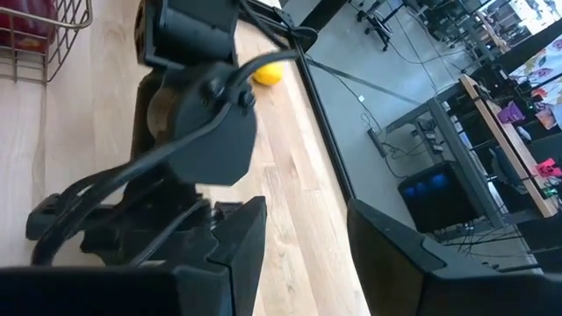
How far to the left or right of where the gripper is pointing is the red fruit?
left by 305 millimetres
Give the depth of the red fruit relative to the camera.
319 millimetres
Wrist camera view: which way, up or down, to aim the gripper at the red fruit?
up
